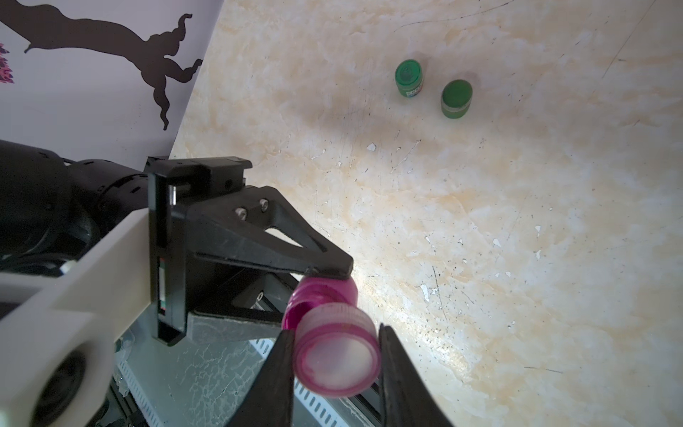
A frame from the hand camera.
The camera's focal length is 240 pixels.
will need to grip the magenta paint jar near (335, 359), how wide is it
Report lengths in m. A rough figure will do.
0.03 m

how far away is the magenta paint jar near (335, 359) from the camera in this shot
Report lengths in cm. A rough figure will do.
9 cm

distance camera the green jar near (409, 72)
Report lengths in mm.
306 mm

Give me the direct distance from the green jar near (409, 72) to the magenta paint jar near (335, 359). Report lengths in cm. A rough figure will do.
32 cm

